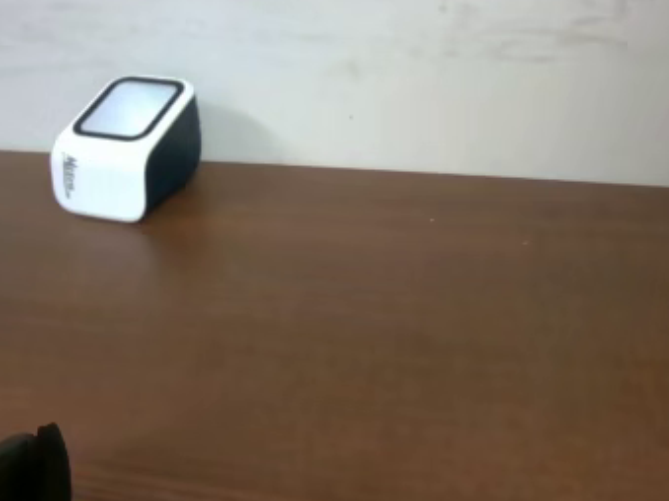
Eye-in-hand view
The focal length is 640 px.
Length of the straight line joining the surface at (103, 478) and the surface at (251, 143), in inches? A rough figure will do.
15in
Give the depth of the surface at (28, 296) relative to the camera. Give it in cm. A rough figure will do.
45cm
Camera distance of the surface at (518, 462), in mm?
311mm
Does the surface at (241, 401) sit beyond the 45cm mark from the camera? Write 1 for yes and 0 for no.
0
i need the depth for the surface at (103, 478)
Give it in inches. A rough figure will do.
12in
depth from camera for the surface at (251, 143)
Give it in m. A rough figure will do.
0.64m
